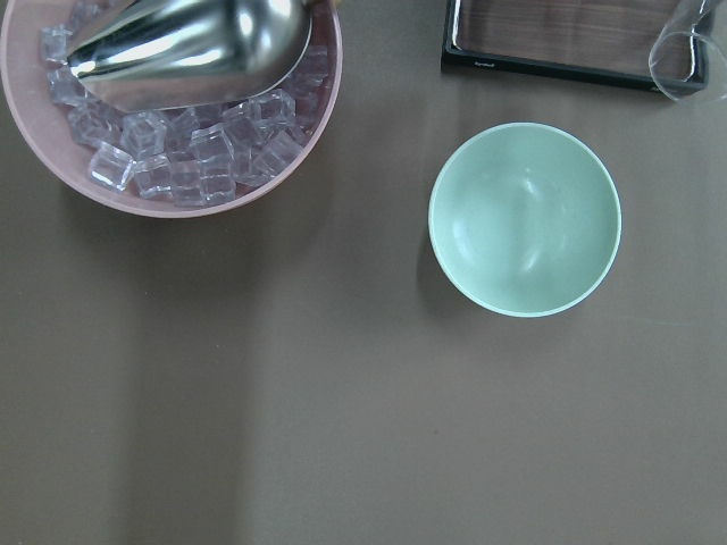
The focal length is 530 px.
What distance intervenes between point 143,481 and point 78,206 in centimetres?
21.1

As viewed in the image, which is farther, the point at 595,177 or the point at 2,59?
the point at 595,177

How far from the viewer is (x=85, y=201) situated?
0.395m

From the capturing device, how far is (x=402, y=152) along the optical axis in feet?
1.356

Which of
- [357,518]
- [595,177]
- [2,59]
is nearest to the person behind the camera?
[2,59]

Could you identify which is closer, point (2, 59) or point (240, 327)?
point (2, 59)

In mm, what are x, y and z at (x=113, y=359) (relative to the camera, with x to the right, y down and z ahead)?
(-187, 66, 390)

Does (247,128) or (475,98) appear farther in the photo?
(475,98)

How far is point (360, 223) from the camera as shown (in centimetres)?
40.8

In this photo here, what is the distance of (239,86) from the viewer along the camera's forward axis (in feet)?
1.041

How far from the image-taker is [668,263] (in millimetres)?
422

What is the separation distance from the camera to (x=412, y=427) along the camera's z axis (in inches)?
15.81

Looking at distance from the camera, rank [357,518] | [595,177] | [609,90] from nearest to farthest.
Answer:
[595,177], [357,518], [609,90]

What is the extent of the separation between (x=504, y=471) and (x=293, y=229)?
0.811 ft

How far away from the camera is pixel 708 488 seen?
1.357ft

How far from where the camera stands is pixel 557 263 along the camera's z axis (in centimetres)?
39.4

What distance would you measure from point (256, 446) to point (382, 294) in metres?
0.148

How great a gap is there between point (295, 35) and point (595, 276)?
25.1 cm

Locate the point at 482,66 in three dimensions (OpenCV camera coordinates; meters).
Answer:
(0.093, -0.163, 0.418)

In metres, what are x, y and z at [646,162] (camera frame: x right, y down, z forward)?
(0.229, -0.088, 0.426)

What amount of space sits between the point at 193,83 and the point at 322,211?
0.133 meters

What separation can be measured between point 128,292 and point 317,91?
203mm

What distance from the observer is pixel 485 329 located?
1.344ft
